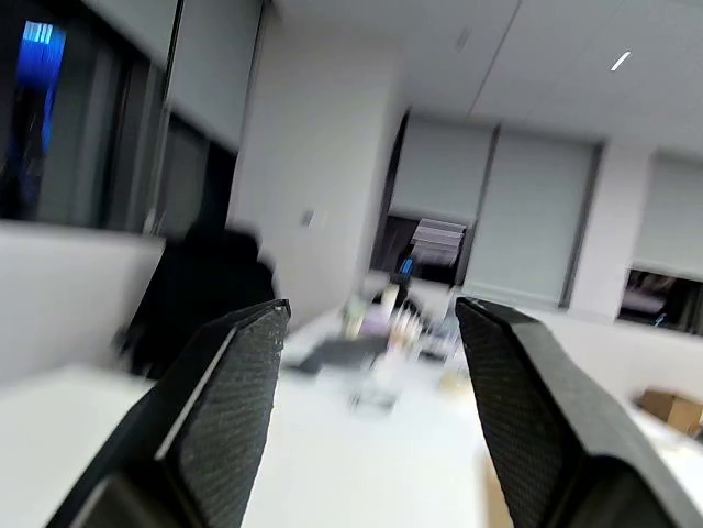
**How far away does the spot at 222,490 sit from the point where this was shot?**
around 6.3cm

**How far away does the spot at 529,432 sit from the point where this was shot?**
around 6.0cm

**How far away does the spot at 486,509 sit from the point where this was shot?**
around 46.5cm

**How far away does the spot at 204,378 sit from the point where this was shot?**
around 6.1cm

**How far away does the spot at 500,327 sit from the point where this was shot?**
around 7.1cm

**How far away does the spot at 482,485 sit from the point where this was shot?**
around 52.1cm

**How far away from the viewer does the spot at 261,353 sit?**
around 8.2cm

